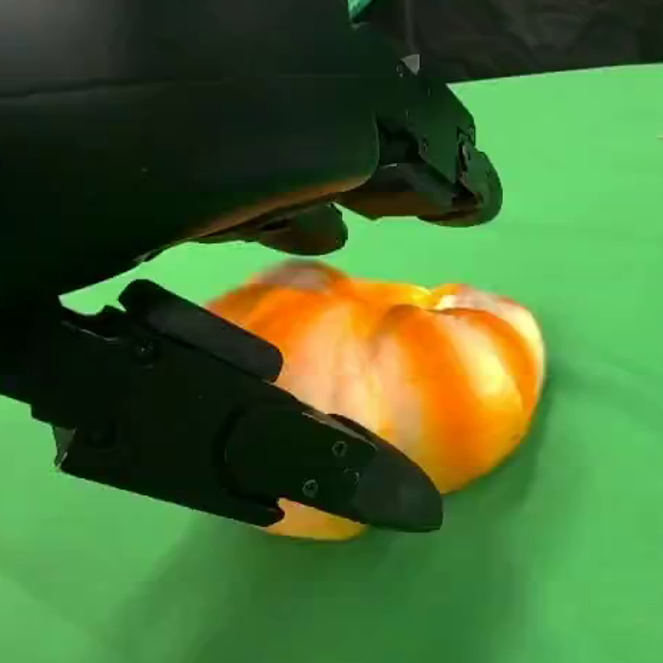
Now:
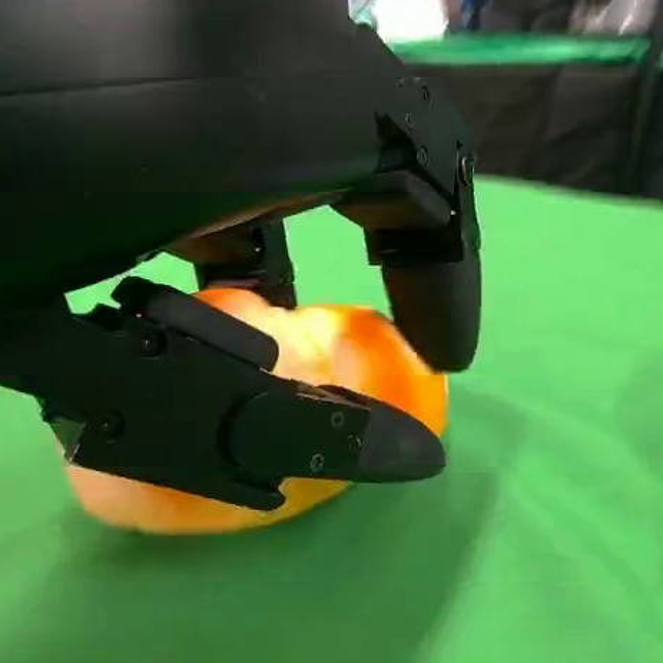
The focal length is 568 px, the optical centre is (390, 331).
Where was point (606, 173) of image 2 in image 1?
out of view
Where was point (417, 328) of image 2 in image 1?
moved
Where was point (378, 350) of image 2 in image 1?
moved
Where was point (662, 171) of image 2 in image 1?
out of view
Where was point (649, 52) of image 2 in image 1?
out of view
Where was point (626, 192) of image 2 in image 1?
out of view
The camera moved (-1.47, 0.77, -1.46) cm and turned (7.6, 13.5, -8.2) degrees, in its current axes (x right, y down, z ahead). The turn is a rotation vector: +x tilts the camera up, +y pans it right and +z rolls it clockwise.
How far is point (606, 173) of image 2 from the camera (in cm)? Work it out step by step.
In image 1: out of view, so can't triangulate
Depth ≈ 85.7 cm
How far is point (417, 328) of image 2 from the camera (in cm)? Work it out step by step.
In image 1: it moved, so can't triangulate
Depth ≈ 16.1 cm
